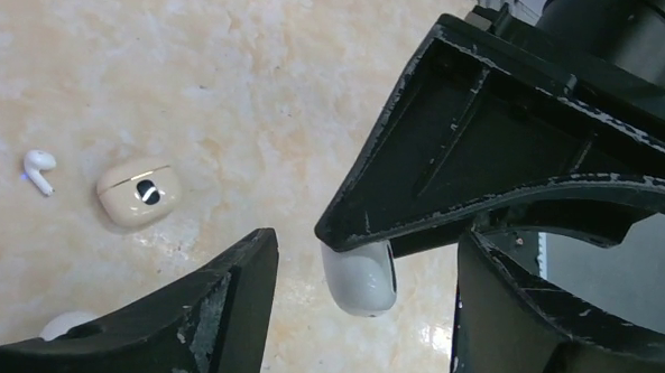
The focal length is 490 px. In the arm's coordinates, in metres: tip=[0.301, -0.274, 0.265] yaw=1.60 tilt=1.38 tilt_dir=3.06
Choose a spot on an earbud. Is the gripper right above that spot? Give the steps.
Earbud: at (39, 161)
Where the gripper would land: (331, 264)
Offset right in the picture ~ -0.124 m
Offset up in the picture ~ 0.110 m
Picture right, in the arm's axes = (cos(yaw), sin(yaw)) = (cos(1.60), sin(1.60)) = (-0.029, 1.000)
Picture up, in the arm's axes = (-sin(yaw), cos(yaw)) = (-1.000, -0.029)
Move = offset right * picture right + offset up * picture up = -0.124 * (-0.029, 1.000) + 0.110 * (-1.000, -0.029) = (-0.106, -0.127) m
Goal = tip + move = (0.301, -0.274) + (-0.106, -0.127) = (0.195, -0.401) m
Distance to move = sqrt((-0.106)**2 + (-0.127)**2) = 0.165 m
Lined up (within 0.02 m)? 0.165 >= 0.02, so no
